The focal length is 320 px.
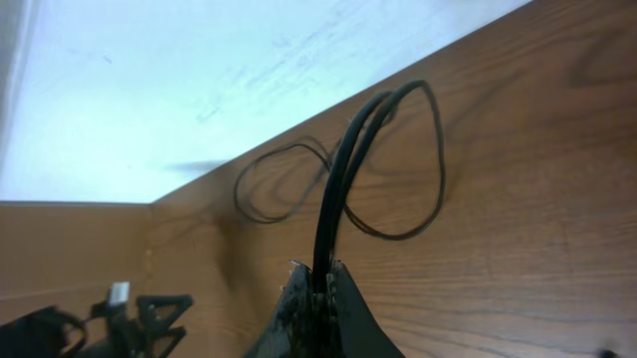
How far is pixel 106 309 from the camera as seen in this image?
0.48 m

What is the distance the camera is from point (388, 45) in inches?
14.30

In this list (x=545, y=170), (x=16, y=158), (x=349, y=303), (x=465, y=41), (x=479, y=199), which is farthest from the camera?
(x=16, y=158)

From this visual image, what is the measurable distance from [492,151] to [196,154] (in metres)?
0.51

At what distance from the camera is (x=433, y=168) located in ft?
1.25

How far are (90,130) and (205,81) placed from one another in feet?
0.75

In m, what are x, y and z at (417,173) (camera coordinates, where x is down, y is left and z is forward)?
(-0.005, -0.124, 0.393)

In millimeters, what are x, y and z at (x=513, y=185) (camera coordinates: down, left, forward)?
(8, -198, 321)

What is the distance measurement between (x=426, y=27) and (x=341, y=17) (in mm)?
97

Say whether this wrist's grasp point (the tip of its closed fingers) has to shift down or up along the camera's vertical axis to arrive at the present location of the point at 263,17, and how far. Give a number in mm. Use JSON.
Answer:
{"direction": "up", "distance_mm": 184}

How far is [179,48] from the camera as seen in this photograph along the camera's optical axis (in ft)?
1.07

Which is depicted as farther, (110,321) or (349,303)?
(110,321)

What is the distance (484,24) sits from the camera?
348 mm

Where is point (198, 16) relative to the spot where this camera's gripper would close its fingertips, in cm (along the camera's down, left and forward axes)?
(-18.0, 10.5, 19.3)

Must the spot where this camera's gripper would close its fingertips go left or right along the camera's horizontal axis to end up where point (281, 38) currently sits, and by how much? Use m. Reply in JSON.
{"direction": "left", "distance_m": 0.035}

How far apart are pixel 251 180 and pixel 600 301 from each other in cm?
52.4

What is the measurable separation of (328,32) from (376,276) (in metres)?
0.30

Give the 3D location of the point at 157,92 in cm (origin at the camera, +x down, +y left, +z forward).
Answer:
(-10.6, 19.7, 40.1)

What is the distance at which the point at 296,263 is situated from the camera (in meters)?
0.53

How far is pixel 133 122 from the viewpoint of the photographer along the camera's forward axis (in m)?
0.47

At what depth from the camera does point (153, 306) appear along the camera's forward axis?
1.542ft

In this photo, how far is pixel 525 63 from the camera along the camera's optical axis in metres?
0.32

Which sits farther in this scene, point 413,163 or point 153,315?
point 153,315

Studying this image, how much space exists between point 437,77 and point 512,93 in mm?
87

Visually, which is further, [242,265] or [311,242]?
[242,265]

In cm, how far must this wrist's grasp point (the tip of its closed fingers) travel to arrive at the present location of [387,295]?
34.6

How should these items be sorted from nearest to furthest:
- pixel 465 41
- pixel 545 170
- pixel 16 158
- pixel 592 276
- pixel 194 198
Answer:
pixel 592 276 < pixel 545 170 < pixel 465 41 < pixel 16 158 < pixel 194 198
